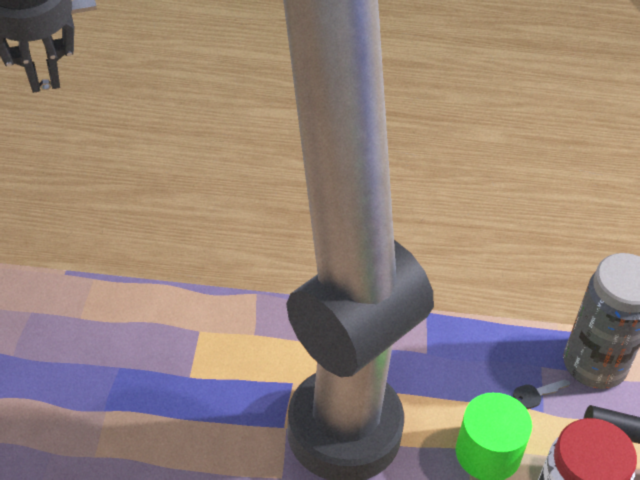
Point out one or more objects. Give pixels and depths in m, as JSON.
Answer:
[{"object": "key", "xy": [535, 394], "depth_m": 1.049}]

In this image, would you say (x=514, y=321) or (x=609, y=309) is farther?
(x=514, y=321)

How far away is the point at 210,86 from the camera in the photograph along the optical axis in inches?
87.41

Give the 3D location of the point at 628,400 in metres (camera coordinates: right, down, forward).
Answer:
(0.277, 0.144, 1.054)

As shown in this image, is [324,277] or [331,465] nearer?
[324,277]

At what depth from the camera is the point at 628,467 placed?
0.865m

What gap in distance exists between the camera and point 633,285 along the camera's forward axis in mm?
974

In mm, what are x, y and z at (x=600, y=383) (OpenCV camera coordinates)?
(250, 128, 1047)

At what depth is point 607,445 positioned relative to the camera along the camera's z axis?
876 mm

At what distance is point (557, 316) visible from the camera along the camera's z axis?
1.903 metres

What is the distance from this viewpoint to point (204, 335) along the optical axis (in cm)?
107.6

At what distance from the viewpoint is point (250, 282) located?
1.916 metres

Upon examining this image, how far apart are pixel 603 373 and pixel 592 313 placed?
7.1cm

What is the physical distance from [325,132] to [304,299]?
0.507ft

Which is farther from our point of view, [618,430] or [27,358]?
[27,358]

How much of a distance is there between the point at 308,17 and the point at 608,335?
0.449 metres

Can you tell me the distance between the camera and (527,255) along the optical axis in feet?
6.512
